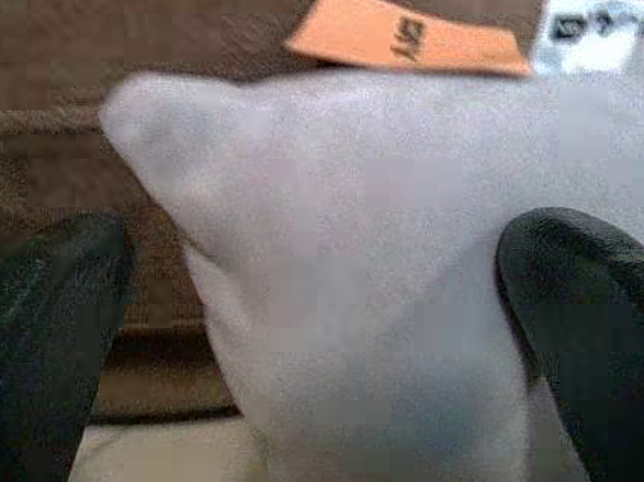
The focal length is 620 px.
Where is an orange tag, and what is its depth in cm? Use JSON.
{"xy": [354, 27], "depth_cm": 15.4}
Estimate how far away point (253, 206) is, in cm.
11.3
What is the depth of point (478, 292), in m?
0.104
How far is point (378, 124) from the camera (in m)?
0.115
